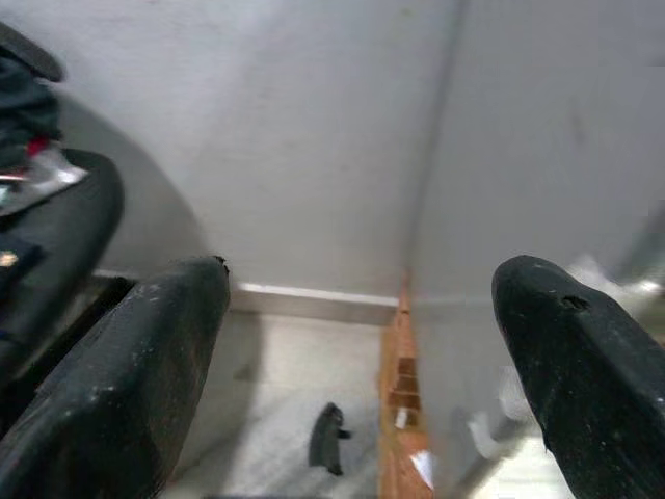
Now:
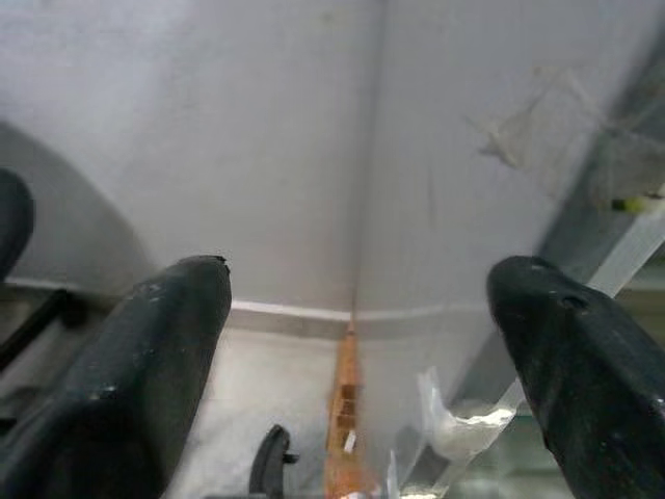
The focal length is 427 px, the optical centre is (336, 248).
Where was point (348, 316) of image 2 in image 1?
[396, 302]
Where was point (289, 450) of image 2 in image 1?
[343, 427]
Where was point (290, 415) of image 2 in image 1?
[341, 394]
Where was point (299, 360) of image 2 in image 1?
[347, 344]
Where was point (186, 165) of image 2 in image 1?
[256, 153]
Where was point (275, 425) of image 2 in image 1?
[329, 403]
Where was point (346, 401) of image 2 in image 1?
[402, 376]
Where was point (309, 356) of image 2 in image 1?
[355, 340]
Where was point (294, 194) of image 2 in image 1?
[355, 180]
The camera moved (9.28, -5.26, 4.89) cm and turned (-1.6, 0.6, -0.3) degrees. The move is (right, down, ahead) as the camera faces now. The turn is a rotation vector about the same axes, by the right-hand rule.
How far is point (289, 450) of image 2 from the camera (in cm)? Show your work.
Same point in image 1: (343, 427)
Lens distortion: small
With the camera's turn undone = (343, 427) rotated by (1.6, -0.6, 0.3) degrees = (338, 413)
Disparity in x = 338 - 289 = 49 px
Pixels from centre = 338 - 336 = 2 px
Depth = (focal length * move right - pixels from centre * move ahead) / disparity = (427 * 9.28 - 2 * 4.89) / 49 = (3962.56 - 9.78) / 49 = 3952.78 / 49 = 80.7 cm
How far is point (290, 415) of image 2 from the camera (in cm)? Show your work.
Same point in image 1: (341, 394)
Lens distortion: small
With the camera's turn undone = (341, 394) rotated by (1.6, -0.6, 0.3) degrees = (336, 381)
Disparity in x = 336 - 290 = 46 px
Pixels from centre = 336 - 336 = 0 px
Depth = (focal length * move right - pixels from centre * move ahead) / disparity = (427 * 9.28 - 0 * 4.89) / 46 = (3962.56 - 0) / 46 = 3962.56 / 46 = 86.1 cm
